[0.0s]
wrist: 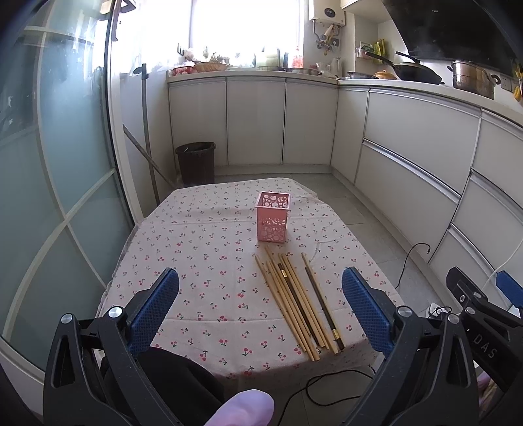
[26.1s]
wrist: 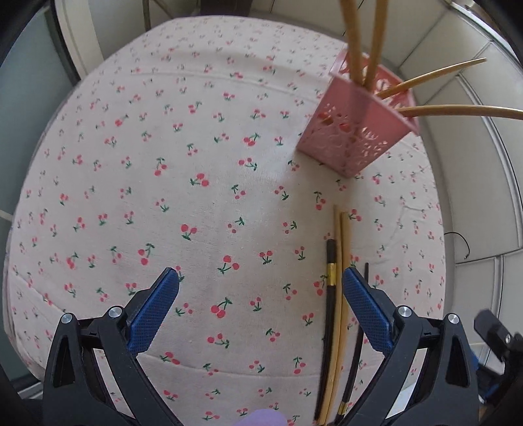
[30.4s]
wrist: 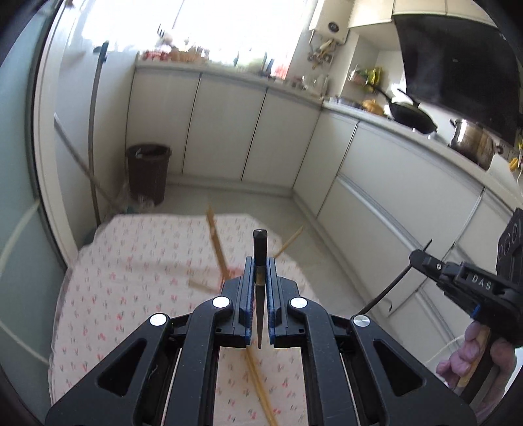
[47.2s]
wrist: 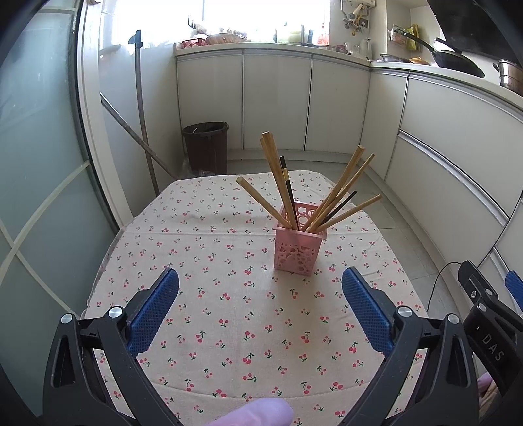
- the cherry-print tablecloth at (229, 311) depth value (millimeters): 278
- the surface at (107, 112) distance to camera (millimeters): 430
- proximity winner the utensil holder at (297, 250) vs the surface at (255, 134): utensil holder at (297, 250)
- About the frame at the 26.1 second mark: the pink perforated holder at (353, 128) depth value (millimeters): 138
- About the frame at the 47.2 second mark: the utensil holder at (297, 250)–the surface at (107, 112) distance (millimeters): 660
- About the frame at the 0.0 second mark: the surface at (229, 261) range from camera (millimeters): 435
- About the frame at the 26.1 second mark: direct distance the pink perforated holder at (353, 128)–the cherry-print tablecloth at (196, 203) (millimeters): 142
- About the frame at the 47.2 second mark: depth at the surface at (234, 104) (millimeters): 1067
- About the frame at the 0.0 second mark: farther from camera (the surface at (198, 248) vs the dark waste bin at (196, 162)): dark waste bin at (196, 162)
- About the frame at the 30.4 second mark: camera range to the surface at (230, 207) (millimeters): 1235
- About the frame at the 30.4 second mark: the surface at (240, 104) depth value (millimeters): 1057
